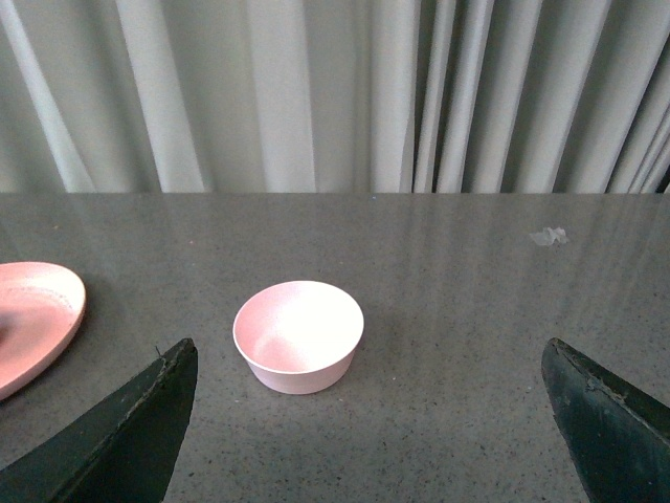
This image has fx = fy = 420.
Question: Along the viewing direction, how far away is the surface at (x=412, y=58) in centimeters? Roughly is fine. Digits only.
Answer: 57

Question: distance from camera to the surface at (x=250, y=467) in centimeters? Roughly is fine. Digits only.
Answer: 31

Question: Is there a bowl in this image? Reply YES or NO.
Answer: YES

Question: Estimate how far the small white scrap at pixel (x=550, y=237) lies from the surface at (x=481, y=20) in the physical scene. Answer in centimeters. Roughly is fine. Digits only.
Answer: 31

